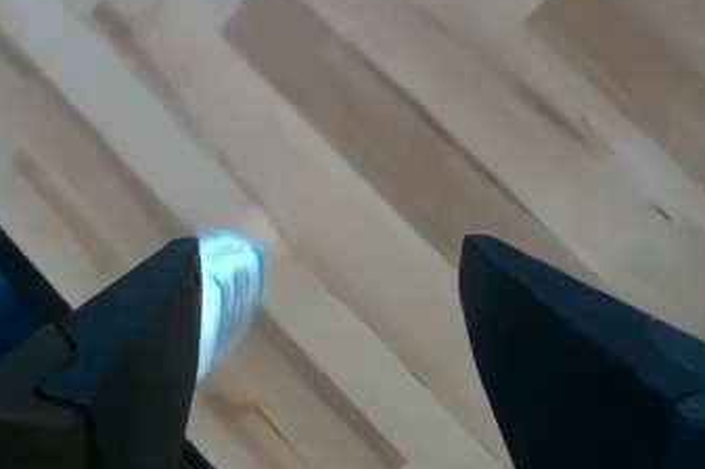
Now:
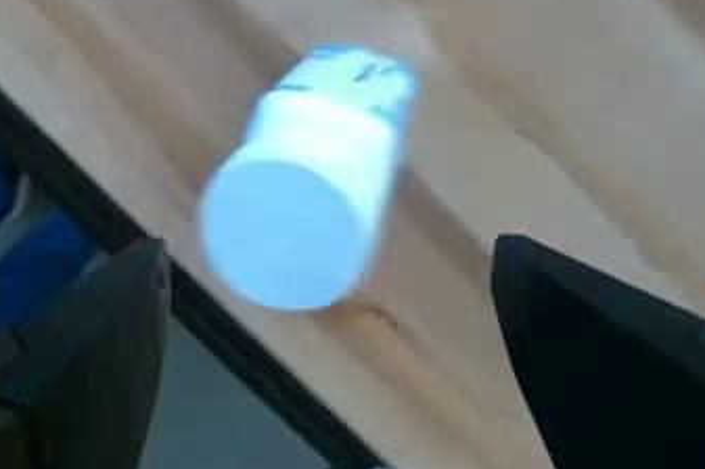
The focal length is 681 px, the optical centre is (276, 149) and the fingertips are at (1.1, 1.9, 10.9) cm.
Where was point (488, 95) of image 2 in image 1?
[309, 264]
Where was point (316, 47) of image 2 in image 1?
[204, 229]
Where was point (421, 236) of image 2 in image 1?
[279, 358]
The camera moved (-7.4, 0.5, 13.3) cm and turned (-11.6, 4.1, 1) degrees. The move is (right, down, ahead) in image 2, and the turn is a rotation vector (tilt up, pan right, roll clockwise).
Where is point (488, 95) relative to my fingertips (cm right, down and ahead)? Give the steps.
Match in image 1: (309, 264)
Lens distortion: small
With the camera's turn undone = (309, 264) rotated by (11.6, -4.1, -1) degrees = (261, 125)
Disparity in x = 261 - 488 = -227 px
Pixels from centre = 261 - 276 = -15 px
Depth = (focal length * move right - pixels from centre * move ahead) / disparity = (681 * (-7.4) - (-15) * 13.3) / (-227) = (-5039.4 - (-199.5)) / (-227) = -4839.9 / (-227) = 21.3 cm
Right of the camera = (x - centre x) * depth / focal length = (488 - 276) * 21.3 / 681 = 6.6 cm
Down from the camera = (y - centre y) * depth / focal length = (95 - 149) * 21.3 / 681 = -1.7 cm
From the fingertips = (right, down, depth) - fingertips = (6.6, -1.7, 21.3) - (1.1, 1.9, 10.9) = (5.5, -3.6, 10.4) cm
Between the fingers? no
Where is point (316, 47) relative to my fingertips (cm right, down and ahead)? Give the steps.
Match in image 1: (204, 229)
Lens distortion: small
With the camera's turn undone = (204, 229) rotated by (11.6, -4.1, -1) degrees = (155, 92)
Disparity in x = 155 - 316 = -161 px
Pixels from centre = 155 - 276 = -121 px
Depth = (focal length * move right - pixels from centre * move ahead) / disparity = (681 * (-7.4) - (-121) * 13.3) / (-161) = (-5039.4 - (-1609.3)) / (-161) = -3430.1 / (-161) = 21.3 cm
Right of the camera = (x - centre x) * depth / focal length = (316 - 276) * 21.3 / 681 = 1.3 cm
Down from the camera = (y - centre y) * depth / focal length = (47 - 149) * 21.3 / 681 = -3.2 cm
From the fingertips = (right, down, depth) - fingertips = (1.3, -3.2, 21.3) - (1.1, 1.9, 10.9) = (0.2, -5.1, 10.4) cm
Between the fingers? no
